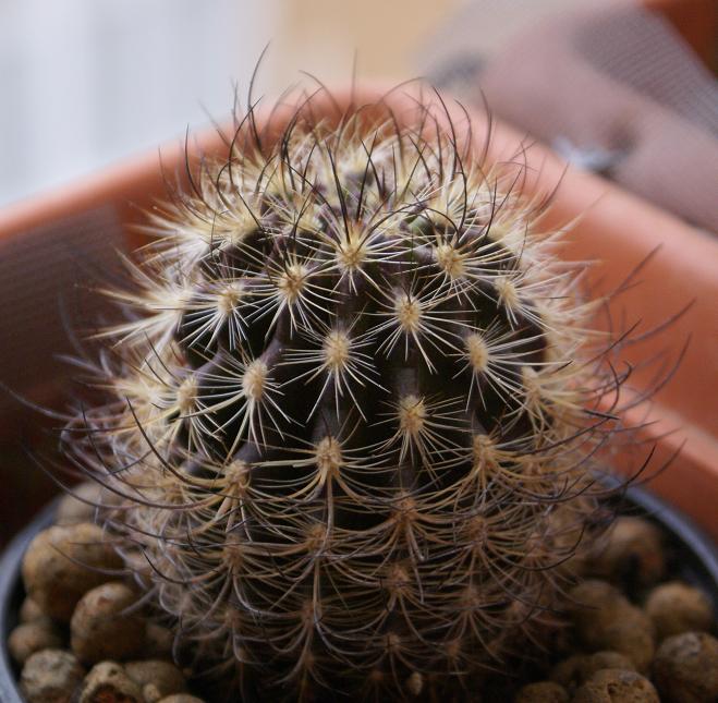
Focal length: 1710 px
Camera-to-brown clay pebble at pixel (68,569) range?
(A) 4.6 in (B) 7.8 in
B
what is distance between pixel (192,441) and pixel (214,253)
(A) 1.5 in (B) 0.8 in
B
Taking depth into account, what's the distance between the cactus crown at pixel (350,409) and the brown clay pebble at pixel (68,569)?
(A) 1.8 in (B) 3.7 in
A
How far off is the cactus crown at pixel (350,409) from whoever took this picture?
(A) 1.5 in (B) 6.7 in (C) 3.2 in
B
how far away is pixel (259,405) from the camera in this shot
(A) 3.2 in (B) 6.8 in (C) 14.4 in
B
